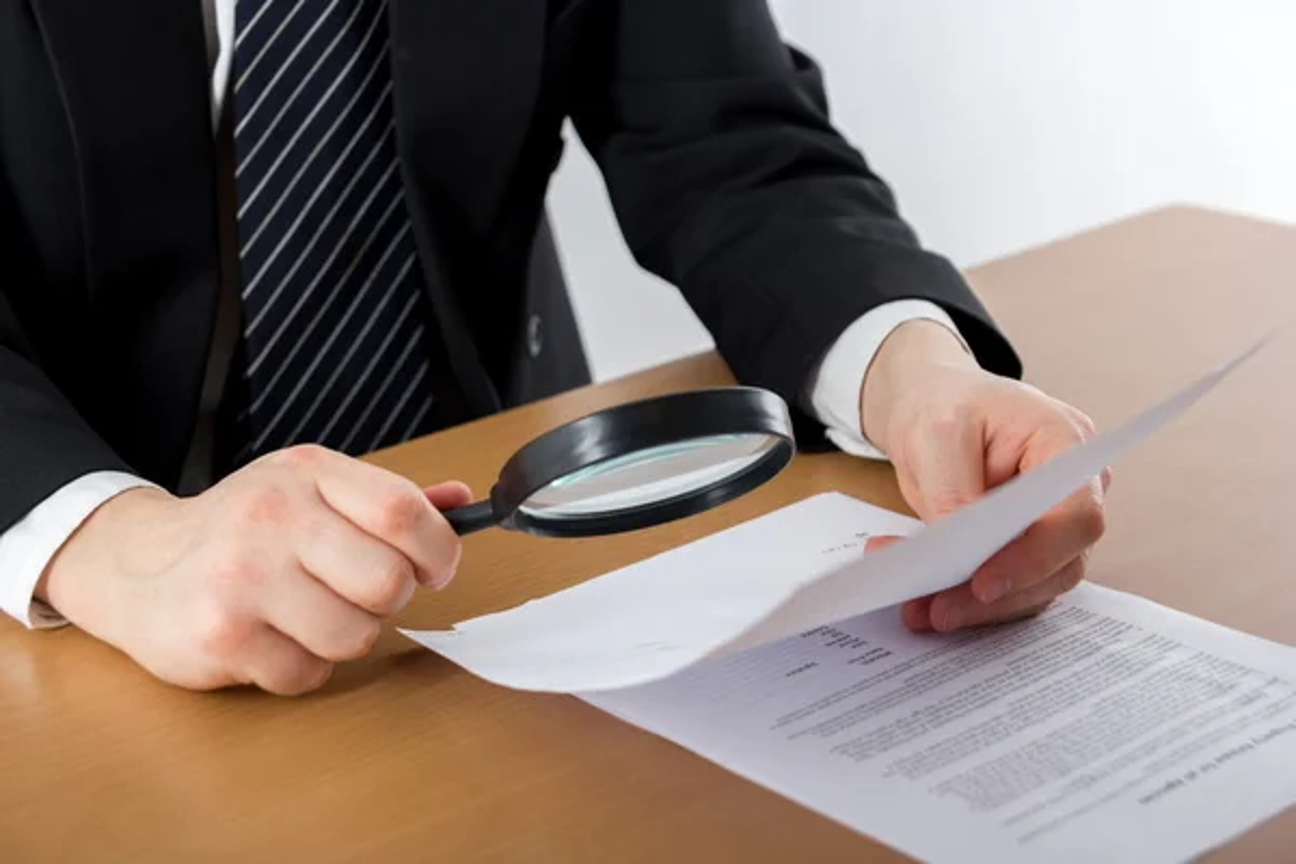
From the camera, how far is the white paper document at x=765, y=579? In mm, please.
Somewhere near 847 mm.
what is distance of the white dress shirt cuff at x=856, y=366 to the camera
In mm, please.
It's 976 mm away.
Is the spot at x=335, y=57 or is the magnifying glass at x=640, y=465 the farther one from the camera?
The more distant is the spot at x=335, y=57.
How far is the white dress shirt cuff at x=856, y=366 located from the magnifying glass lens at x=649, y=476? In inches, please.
Roughly 7.9 in.
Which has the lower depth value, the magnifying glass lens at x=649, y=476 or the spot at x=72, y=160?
The magnifying glass lens at x=649, y=476, I think.
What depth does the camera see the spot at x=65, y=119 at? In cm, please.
It's about 106.7 cm away.
